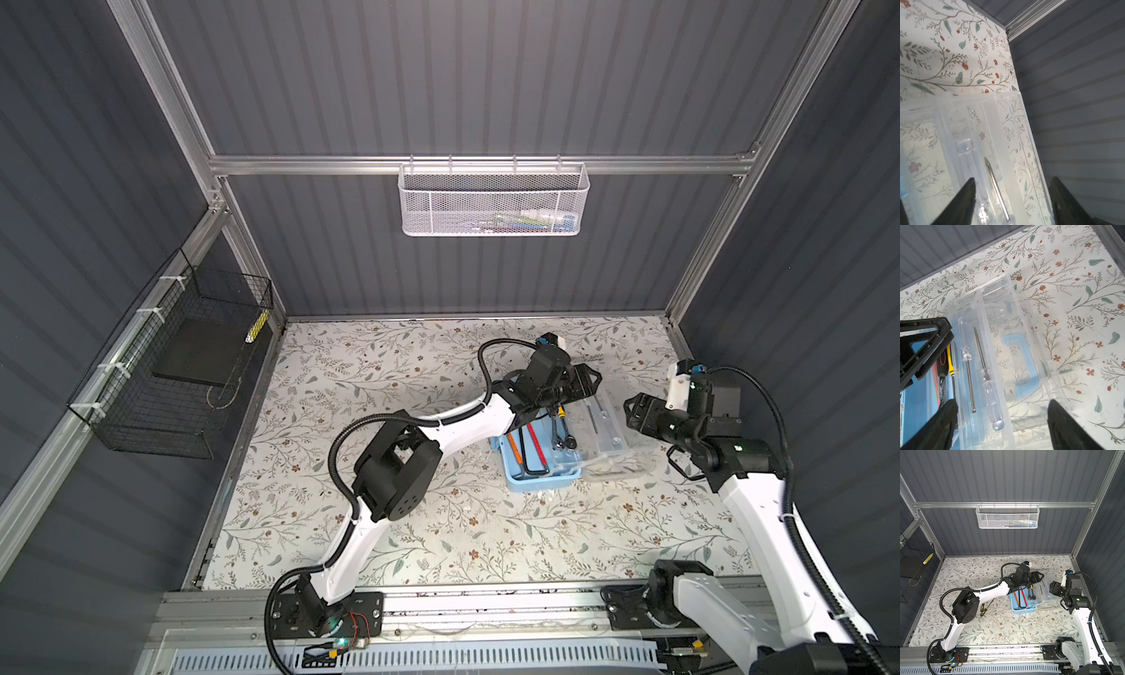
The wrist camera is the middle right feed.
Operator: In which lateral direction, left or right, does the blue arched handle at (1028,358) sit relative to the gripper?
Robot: Right.
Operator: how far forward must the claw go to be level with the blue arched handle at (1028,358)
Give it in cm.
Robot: Approximately 17.0 cm.
